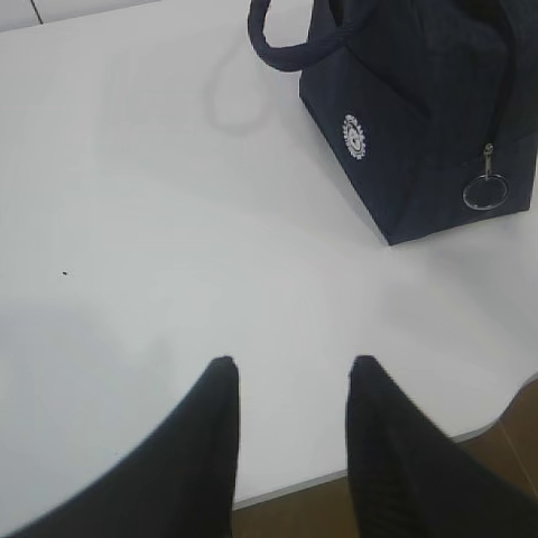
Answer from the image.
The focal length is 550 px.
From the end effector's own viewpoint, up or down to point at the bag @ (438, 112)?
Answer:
up
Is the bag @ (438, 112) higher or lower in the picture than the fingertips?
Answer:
Higher
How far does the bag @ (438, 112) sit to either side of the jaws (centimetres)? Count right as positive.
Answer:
9.3
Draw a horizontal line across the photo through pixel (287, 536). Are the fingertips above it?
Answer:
Yep
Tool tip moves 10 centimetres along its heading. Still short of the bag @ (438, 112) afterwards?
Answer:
Yep
